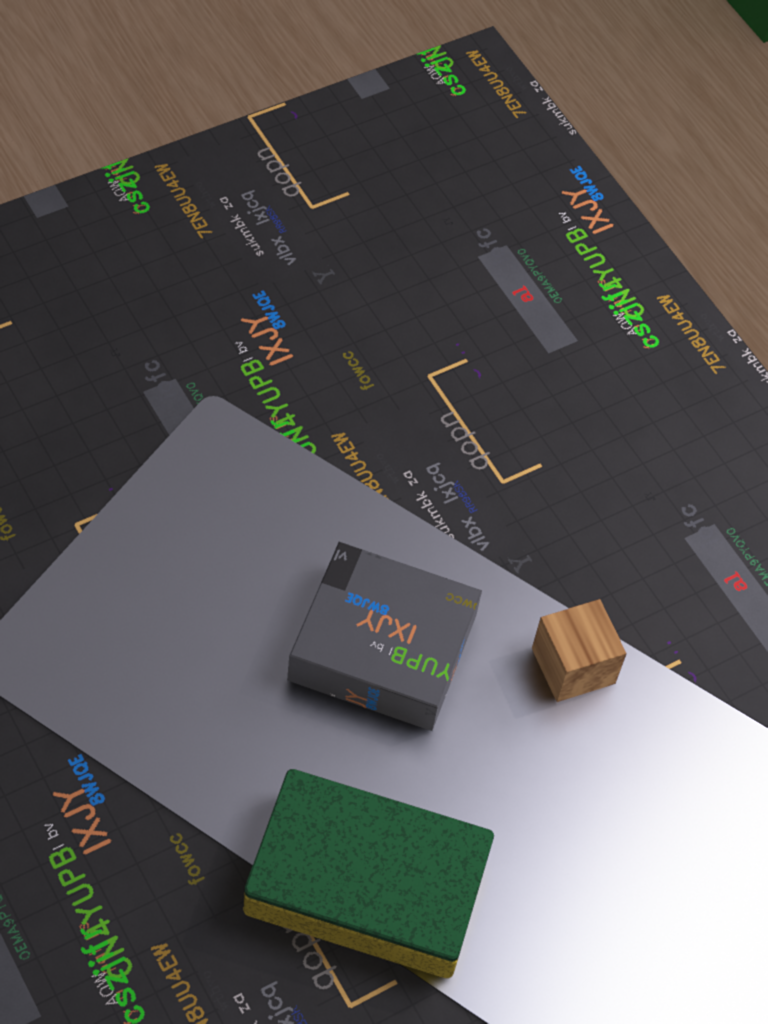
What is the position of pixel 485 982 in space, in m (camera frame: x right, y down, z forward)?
(0.049, 0.226, 0.998)

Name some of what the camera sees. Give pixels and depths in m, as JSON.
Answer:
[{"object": "box", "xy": [384, 635], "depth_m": 1.063}, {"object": "cube", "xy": [578, 650], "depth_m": 1.061}]

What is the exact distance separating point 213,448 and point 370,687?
0.596 ft

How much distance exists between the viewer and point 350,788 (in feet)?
3.33

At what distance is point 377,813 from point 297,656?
0.10m

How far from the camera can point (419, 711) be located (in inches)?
41.50

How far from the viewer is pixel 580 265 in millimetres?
1243

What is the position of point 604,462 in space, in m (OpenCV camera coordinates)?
(0.124, -0.028, 1.168)

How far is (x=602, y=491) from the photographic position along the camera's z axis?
115.7cm

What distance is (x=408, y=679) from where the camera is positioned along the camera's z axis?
1051mm

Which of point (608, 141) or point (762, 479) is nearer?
point (762, 479)

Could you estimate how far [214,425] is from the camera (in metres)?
1.16

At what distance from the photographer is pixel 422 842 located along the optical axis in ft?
3.29

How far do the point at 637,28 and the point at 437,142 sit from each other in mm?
1337

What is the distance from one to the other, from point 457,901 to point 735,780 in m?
0.17

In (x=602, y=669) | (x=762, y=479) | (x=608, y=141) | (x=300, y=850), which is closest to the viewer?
(x=300, y=850)

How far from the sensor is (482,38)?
133.8cm

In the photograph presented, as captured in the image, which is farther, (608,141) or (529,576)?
(608,141)
